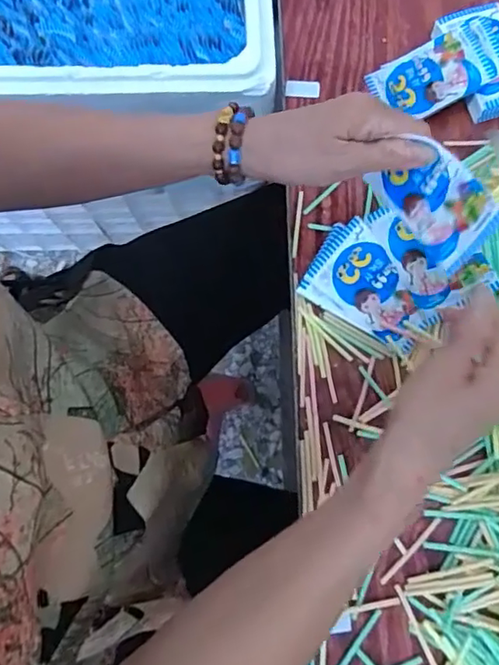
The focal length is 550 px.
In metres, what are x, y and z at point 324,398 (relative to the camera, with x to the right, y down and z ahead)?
(0.062, 0.048, 0.456)

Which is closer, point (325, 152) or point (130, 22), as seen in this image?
point (325, 152)

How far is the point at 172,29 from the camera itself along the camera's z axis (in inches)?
24.27

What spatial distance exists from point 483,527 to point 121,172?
36.5cm

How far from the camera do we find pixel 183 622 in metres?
0.361

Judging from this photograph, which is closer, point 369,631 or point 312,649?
point 312,649

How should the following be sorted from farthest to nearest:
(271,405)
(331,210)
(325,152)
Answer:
1. (271,405)
2. (331,210)
3. (325,152)

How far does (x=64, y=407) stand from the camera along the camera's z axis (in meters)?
0.369

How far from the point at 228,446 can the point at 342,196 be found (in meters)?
0.676

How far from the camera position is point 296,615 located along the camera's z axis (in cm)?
34.1

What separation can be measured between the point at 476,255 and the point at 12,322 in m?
0.337

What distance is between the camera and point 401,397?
1.162ft

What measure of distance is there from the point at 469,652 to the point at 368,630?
0.072 meters

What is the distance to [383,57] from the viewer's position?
0.505m

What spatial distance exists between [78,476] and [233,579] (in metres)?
0.113

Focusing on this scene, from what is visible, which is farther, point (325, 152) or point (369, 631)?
point (369, 631)

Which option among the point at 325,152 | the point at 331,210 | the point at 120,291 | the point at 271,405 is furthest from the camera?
the point at 271,405

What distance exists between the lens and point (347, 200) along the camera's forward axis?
48.1 cm

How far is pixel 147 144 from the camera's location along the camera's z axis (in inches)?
13.46

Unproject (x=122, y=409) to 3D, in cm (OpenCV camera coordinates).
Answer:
(-9.8, 5.4, 46.6)

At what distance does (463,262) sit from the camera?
43.7 centimetres

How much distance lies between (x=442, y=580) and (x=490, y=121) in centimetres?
39.1

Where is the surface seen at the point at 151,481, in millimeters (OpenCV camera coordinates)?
(-72, 108, 460)
